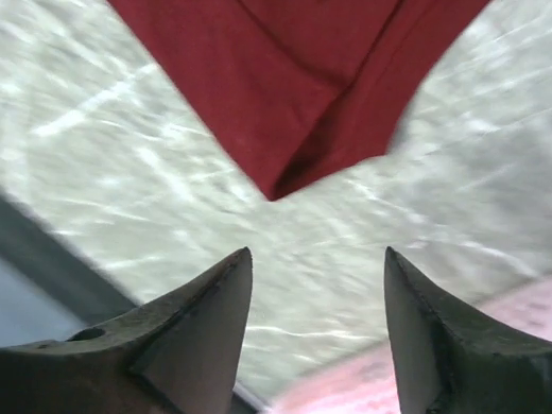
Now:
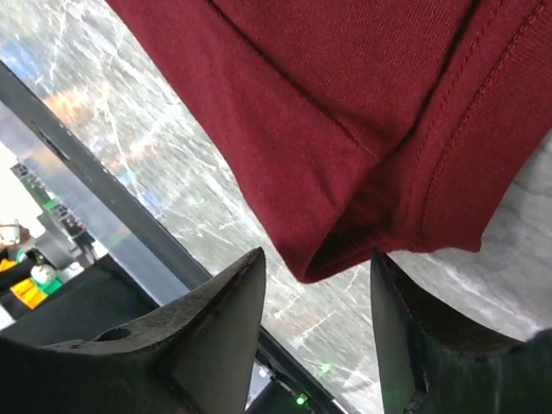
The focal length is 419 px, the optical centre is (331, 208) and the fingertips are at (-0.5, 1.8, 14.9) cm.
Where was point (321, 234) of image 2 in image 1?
[290, 151]
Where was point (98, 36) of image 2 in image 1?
[48, 18]
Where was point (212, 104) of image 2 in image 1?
[201, 69]
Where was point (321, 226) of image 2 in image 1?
[292, 144]
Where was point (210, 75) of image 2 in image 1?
[207, 47]
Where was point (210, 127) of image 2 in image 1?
[189, 88]
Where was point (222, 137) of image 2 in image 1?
[202, 94]
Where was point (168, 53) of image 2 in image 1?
[162, 31]
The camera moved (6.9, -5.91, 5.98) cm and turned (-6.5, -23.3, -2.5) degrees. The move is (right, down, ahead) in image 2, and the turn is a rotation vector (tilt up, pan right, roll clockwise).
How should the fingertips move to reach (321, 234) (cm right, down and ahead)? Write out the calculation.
In image 1: (290, 151)
Lens distortion: small
Corrected for the turn = (290, 151) rotated by (6.5, 23.3, 2.5) degrees = (470, 99)
Shift in x = 470 - 321 = 149 px
Pixels from centre = 470 - 331 = 139 px
Depth = (focal length · move right - pixels from centre · move ahead) / shift = (419 · 6.9 - 139 · 5.98) / 149 = (2891.1 - 831.22) / 149 = 2059.88 / 149 = 13.8 cm
Right of the camera = (x - centre x) · depth / focal length = (321 - 331) · 13.8 / 419 = -0.3 cm
Down from the camera = (y - centre y) · depth / focal length = (234 - 208) · 13.8 / 419 = 0.9 cm
Offset = (right, down, depth) - fingertips = (-0.3, 0.9, 13.8) - (-0.5, 1.8, 14.9) = (0.2, -0.9, -1.1) cm
If I closed now, would that point be between the fingertips? maybe
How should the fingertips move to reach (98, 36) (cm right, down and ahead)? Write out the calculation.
In image 1: (48, 18)
Lens distortion: small
Corrected for the turn = (48, 18) rotated by (6.5, 23.3, 2.5) degrees = (251, -14)
Shift in x = 251 - 98 = 153 px
Pixels from centre = 251 - 331 = -80 px
Depth = (focal length · move right - pixels from centre · move ahead) / shift = (419 · 6.9 - (-80) · 5.98) / 153 = (2891.1 - (-478.4)) / 153 = 3369.5 / 153 = 22.0 cm
Right of the camera ≈ -12.4 cm
Down from the camera ≈ -9.1 cm
Offset = (right, down, depth) - fingertips = (-12.4, -9.1, 22.0) - (-0.5, 1.8, 14.9) = (-11.9, -10.9, 7.1) cm
If I closed now, would that point be between the fingertips? no
